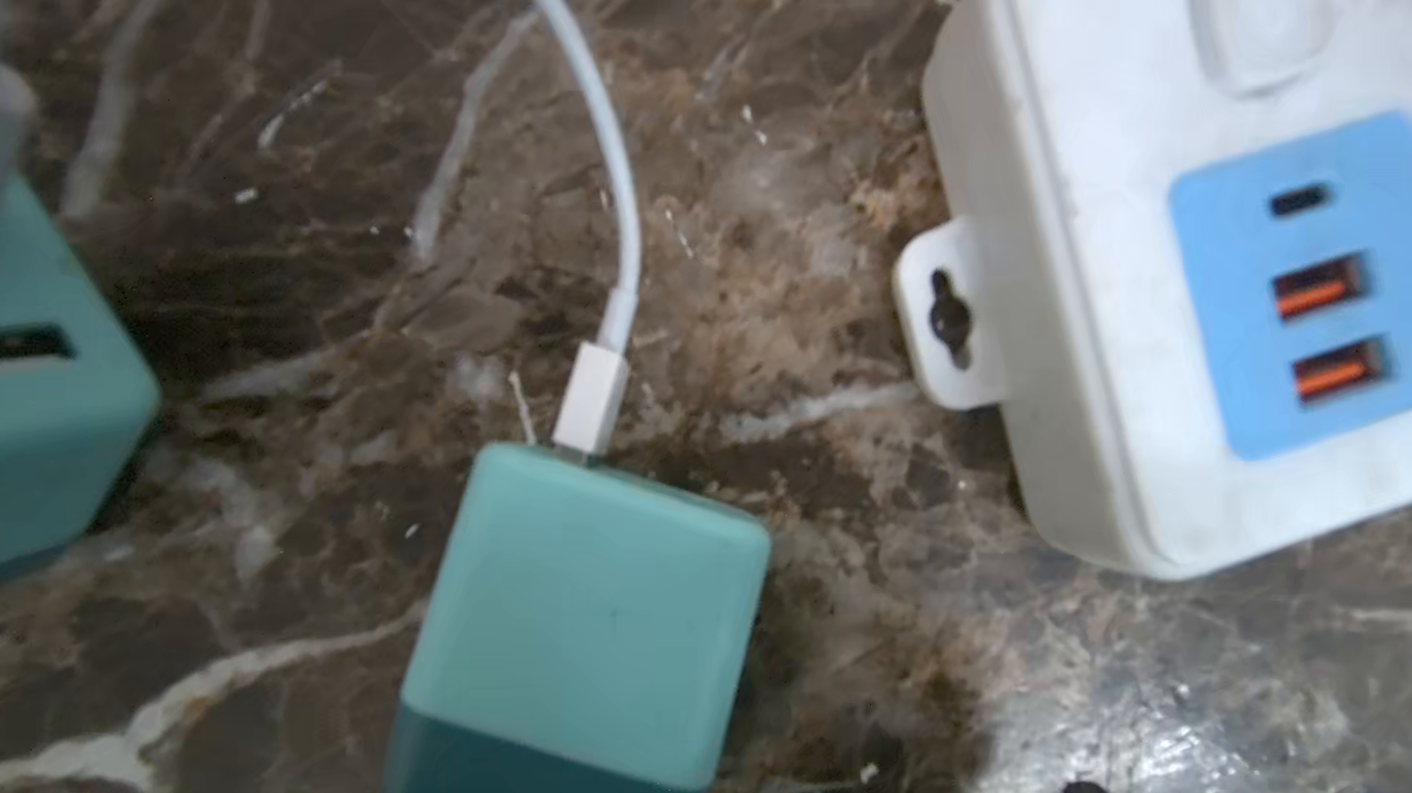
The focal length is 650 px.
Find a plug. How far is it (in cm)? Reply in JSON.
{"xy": [589, 616], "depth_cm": 8.3}
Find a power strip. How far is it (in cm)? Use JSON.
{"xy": [1293, 278], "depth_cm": 8.1}
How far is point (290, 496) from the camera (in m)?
0.10
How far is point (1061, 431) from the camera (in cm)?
8.8
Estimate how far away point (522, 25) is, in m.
0.10
